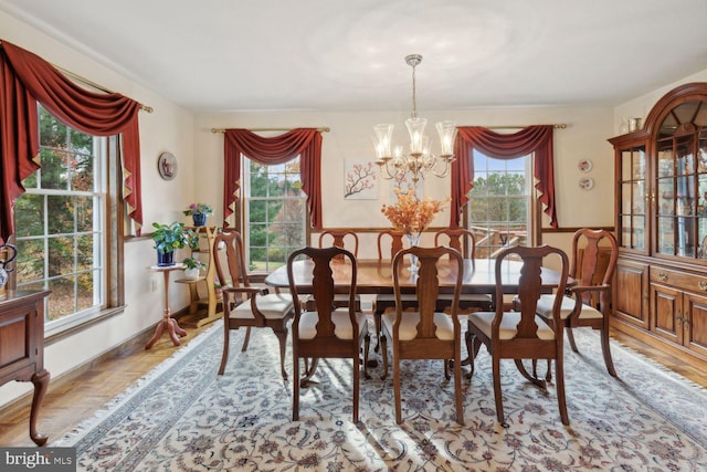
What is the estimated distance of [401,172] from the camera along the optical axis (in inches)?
175

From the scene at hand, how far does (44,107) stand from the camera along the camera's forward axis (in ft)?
7.99

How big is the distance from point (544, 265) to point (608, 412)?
2.62 metres

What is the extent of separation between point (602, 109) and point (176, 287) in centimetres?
556

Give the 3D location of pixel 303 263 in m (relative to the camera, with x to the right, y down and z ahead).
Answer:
(-0.45, 0.24, 3.19)

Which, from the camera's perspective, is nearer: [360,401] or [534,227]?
[360,401]

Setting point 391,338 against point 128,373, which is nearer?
point 391,338

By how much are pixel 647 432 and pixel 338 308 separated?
7.97 ft

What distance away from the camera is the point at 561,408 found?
81.3 inches

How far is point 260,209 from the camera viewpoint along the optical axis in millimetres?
4699

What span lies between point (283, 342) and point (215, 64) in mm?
2402

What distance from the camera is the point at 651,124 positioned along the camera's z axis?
3.40 meters

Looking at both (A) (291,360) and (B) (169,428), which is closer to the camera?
(B) (169,428)

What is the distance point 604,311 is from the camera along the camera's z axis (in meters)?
2.55

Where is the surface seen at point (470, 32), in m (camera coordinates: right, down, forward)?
(0.82, -1.43, 2.54)

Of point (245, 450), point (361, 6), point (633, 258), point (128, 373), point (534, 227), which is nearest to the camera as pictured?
point (245, 450)

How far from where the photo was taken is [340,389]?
97.4 inches

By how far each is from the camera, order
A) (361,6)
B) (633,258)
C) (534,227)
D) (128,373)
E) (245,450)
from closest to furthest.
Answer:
(245,450) → (361,6) → (128,373) → (633,258) → (534,227)

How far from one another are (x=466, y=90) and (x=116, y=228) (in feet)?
12.0

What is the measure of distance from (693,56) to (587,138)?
1447mm

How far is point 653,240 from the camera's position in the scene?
11.2 ft

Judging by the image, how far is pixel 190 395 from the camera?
242cm

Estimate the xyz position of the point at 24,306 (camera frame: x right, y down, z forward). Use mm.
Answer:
(-1660, 357, 1816)
